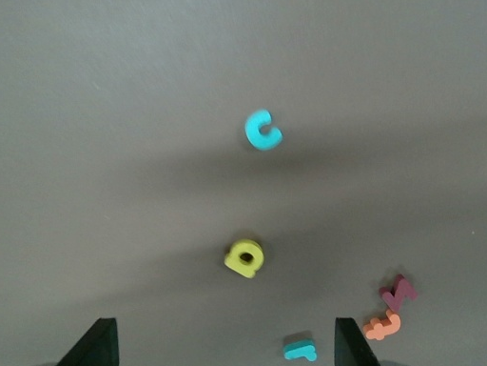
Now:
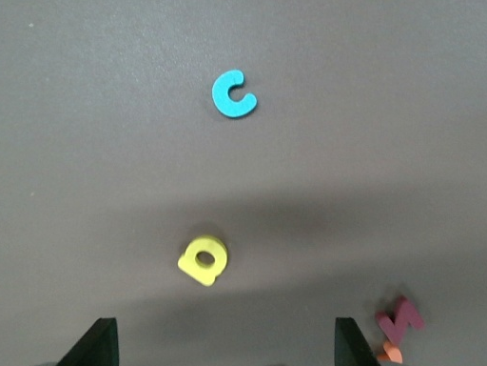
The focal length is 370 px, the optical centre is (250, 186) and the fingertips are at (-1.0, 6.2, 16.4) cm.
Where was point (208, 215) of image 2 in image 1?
[246, 224]
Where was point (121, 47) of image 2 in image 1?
[168, 96]
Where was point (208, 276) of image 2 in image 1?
[249, 271]
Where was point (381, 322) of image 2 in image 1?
[384, 295]
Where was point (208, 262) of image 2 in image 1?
[248, 260]
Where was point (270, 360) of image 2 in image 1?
[299, 328]
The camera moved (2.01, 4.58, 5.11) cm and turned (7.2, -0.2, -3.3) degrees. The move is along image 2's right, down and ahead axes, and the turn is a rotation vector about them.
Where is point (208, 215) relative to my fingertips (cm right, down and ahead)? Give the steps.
Match in image 1: (246, 224)
Lens distortion: small
Without the rotation = (246, 224) rotated by (-7.2, 0.2, 3.3) degrees = (244, 272)
Shift in y = 272 - 215 = 57 px
Pixels from centre = 272 - 186 = 86 px
Depth = (focal length * move down - pixels from centre * move ahead) / shift = (370 * 4.58 - 86 * 5.11) / 57 = (1694.6 - 439.46) / 57 = 1255.14 / 57 = 22.0 cm
Right of the camera = (x - centre x) * depth / focal length = (208 - 250) * 22.0 / 370 = -2.5 cm
Down from the camera = (y - centre y) * depth / focal length = (215 - 186) * 22.0 / 370 = 1.7 cm
Offset = (right, down, depth) - fingertips = (-2.5, 1.7, 22.0) - (-1.0, 6.2, 16.4) = (-1.5, -4.5, 5.6) cm
Would closing now pinch that exact spot? no
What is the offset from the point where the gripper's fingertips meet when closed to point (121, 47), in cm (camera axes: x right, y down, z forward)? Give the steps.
Match in image 1: (168, 96)
Lens distortion: small
Without the rotation = (168, 96) rotated by (-7.2, 0.2, 3.3) degrees = (175, 140)
Shift in y = 140 - 47 = 93 px
Pixels from centre = 140 - 186 = -46 px
Depth = (focal length * move down - pixels from centre * move ahead) / shift = (370 * 4.58 - (-46) * 5.11) / 93 = (1694.6 - (-235.06)) / 93 = 1929.66 / 93 = 20.7 cm
Right of the camera = (x - centre x) * depth / focal length = (121 - 250) * 20.7 / 370 = -7.2 cm
Down from the camera = (y - centre y) * depth / focal length = (47 - 186) * 20.7 / 370 = -7.8 cm
Offset = (right, down, depth) - fingertips = (-7.2, -7.8, 20.7) - (-1.0, 6.2, 16.4) = (-6.2, -14.0, 4.3) cm
Would closing now pinch that exact spot? no
